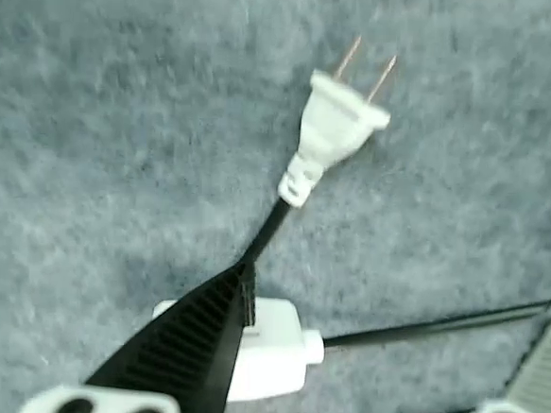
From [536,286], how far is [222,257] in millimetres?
110

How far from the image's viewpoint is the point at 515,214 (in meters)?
0.14

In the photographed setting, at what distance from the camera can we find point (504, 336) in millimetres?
156

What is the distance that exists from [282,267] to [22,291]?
95 mm

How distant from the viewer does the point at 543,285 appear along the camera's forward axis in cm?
14.9

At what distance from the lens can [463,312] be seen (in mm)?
154

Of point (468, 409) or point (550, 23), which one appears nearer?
point (550, 23)

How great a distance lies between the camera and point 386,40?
126 mm

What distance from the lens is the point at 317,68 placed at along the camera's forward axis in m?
0.13

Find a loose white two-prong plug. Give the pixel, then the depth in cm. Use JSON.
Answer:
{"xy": [336, 119], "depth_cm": 11.9}

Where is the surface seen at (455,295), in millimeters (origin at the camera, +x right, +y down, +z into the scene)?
(64, 31, 152)

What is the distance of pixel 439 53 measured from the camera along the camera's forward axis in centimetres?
12.6

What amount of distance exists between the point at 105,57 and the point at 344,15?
7.2 cm

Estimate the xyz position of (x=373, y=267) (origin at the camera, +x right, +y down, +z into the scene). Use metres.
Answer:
(0.034, 0.021, 0.149)

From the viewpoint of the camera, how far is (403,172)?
0.451 ft

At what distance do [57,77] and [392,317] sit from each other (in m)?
0.14

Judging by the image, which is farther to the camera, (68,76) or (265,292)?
(265,292)
